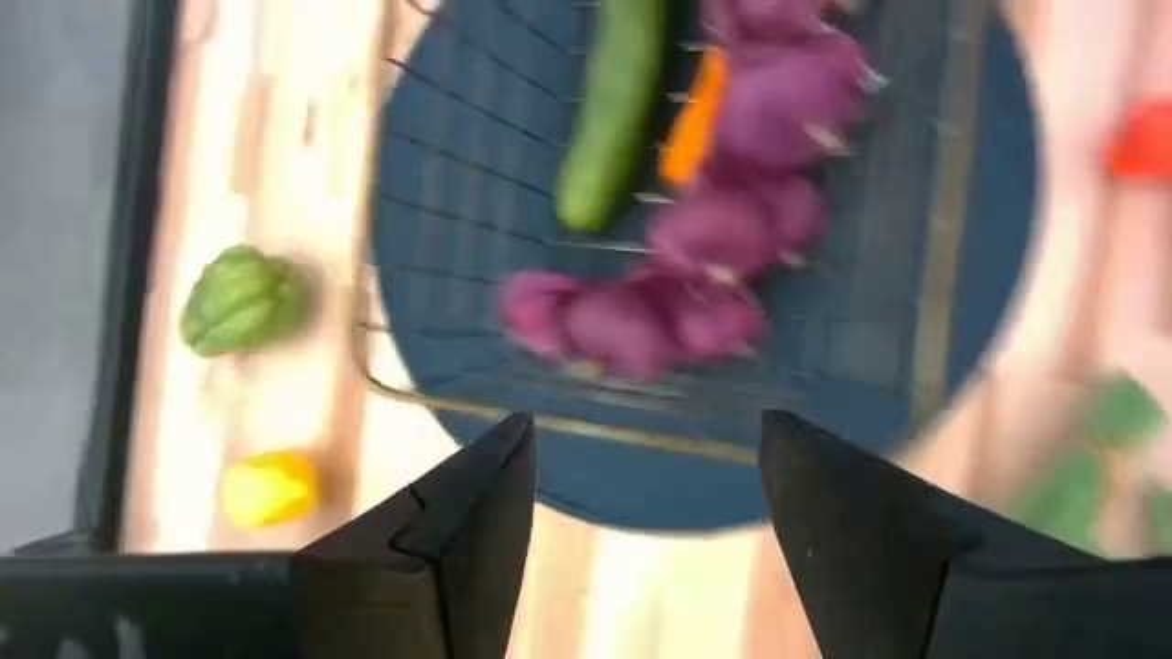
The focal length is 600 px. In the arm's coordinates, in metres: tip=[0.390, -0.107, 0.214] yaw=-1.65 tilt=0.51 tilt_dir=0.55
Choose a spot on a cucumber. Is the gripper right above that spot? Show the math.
Cucumber: pixel (608, 149)
Going straight down, the gripper lands at: (739, 391)
Error right in the image ≈ -0.059 m
Error up in the image ≈ 0.125 m
Image right, in the arm's axes = (cos(yaw), sin(yaw)) = (cos(-1.65), sin(-1.65)) = (-0.079, -0.997)
Image up, in the arm's axes = (-sin(yaw), cos(yaw)) = (0.997, -0.079)
Move = error right × image right + error up × image up = -0.059 × (-0.079, -0.997) + 0.125 × (0.997, -0.079) = (0.129, 0.049) m
New position = tip + move = (0.390, -0.107) + (0.129, 0.049) = (0.519, -0.058) m
Distance to move = √(0.129² + 0.049²) = 0.138 m
Lined up (within 0.02 m)? 0.138 ≥ 0.02, so no
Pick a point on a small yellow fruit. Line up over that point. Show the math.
Small yellow fruit: pixel (270, 491)
Going straight down, the gripper lands at: (739, 391)
Error right in the image ≈ -0.291 m
Error up in the image ≈ -0.065 m
Image right, in the arm's axes = (cos(yaw), sin(yaw)) = (cos(-1.65), sin(-1.65)) = (-0.079, -0.997)
Image up, in the arm's axes = (-sin(yaw), cos(yaw)) = (0.997, -0.079)
Move = error right × image right + error up × image up = -0.291 × (-0.079, -0.997) + (-0.065) × (0.997, -0.079) = (-0.042, 0.295) m
New position = tip + move = (0.390, -0.107) + (-0.042, 0.295) = (0.348, 0.188) m
Distance to move = √((-0.042)² + 0.295²) = 0.298 m
Already lined up (within 0.02 m)? 0.298 ≥ 0.02, so no
